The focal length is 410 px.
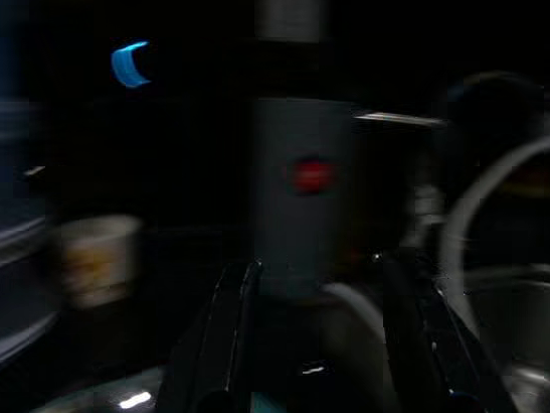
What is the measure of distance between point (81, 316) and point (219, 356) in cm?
45.3

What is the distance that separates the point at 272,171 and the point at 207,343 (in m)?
0.41

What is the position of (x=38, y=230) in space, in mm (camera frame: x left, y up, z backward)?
(219, -22, -385)

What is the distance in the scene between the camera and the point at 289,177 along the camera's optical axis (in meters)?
0.47

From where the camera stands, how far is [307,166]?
0.47 metres

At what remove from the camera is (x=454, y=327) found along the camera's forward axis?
7.4 centimetres

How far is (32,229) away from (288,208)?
0.26m

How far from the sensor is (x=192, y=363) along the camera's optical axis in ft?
0.23

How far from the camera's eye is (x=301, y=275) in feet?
1.64

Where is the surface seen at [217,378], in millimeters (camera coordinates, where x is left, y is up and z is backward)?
(10, -29, -68)

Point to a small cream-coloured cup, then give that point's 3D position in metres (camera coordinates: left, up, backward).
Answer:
(96, 257), at (0.197, -0.056, -0.456)

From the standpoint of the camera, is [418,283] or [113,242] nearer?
[418,283]

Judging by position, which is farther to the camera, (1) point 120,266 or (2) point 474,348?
(1) point 120,266

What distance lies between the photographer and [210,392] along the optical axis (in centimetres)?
6.6

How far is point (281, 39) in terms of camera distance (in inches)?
22.24

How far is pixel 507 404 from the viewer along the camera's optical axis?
0.06 metres

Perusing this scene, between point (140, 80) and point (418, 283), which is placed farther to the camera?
point (140, 80)
